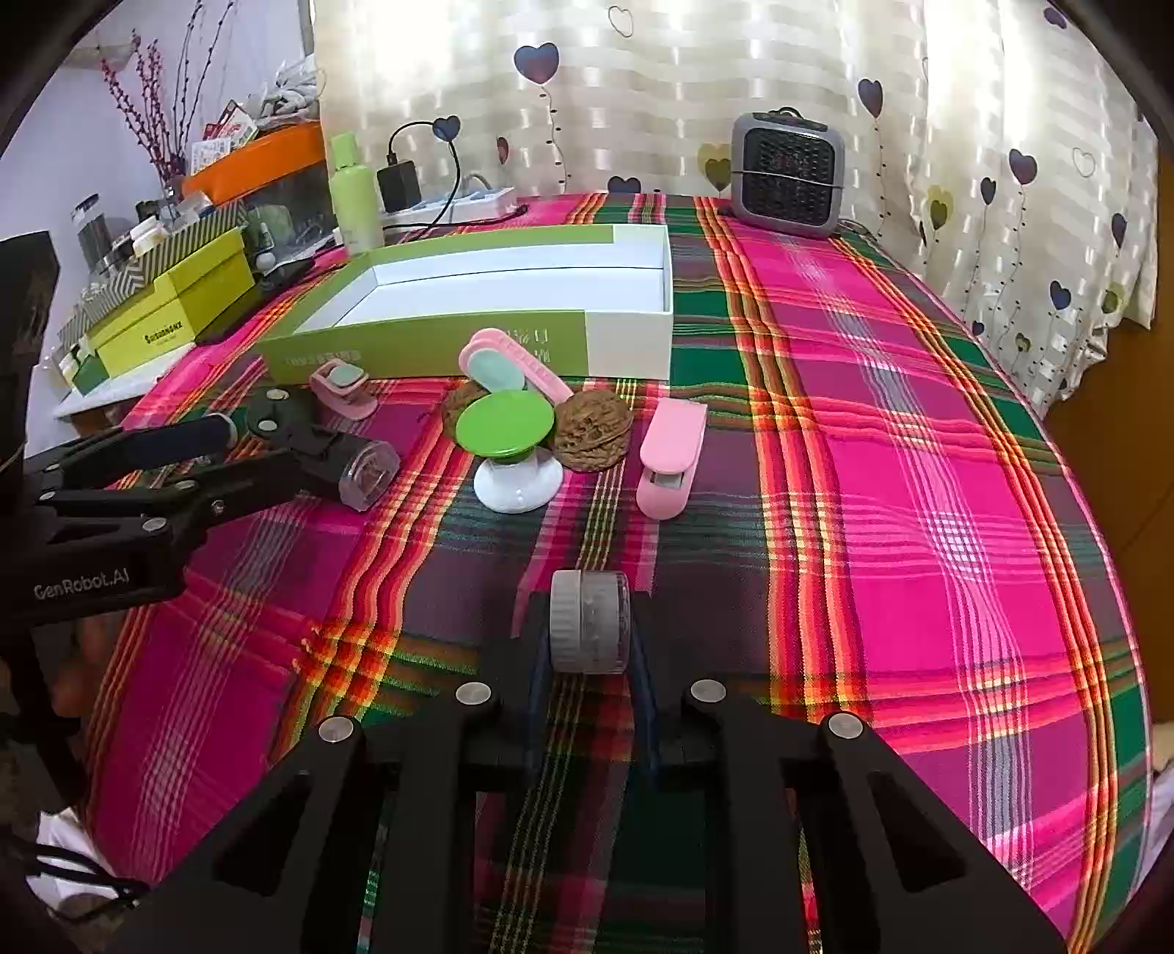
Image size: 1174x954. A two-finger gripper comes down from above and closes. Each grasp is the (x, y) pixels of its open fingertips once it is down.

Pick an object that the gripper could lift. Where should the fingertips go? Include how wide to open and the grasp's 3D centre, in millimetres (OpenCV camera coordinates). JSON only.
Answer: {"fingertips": [[652, 561], [696, 398]], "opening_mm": 83, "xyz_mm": [34, -10, 159]}

